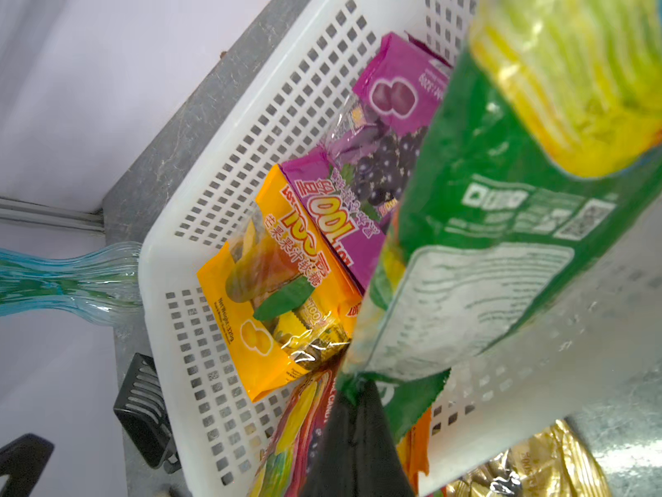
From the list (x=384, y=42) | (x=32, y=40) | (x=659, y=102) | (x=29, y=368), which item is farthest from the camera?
(x=29, y=368)

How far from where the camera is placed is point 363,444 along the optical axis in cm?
6.8

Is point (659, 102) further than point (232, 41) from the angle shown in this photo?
No

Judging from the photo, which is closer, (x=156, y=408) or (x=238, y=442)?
(x=238, y=442)

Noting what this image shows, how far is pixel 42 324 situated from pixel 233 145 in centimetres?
52.6

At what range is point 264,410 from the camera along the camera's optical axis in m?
0.247

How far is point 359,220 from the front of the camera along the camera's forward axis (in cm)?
20.0

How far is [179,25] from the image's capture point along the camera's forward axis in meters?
0.390

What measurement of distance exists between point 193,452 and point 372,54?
1.004 feet

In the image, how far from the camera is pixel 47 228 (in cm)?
56.2

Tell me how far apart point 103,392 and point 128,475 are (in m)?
0.153

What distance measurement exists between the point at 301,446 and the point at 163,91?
0.512 metres

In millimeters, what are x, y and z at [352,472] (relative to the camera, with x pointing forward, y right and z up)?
(62, 5, -46)

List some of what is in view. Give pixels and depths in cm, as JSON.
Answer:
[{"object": "white basket", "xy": [194, 201], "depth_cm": 25.3}]

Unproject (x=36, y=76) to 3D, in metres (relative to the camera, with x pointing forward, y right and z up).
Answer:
(0.405, -0.398, 0.218)

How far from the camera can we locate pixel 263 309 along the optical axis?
0.231 meters

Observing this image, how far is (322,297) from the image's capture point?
0.206 m

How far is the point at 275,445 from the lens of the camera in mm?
211
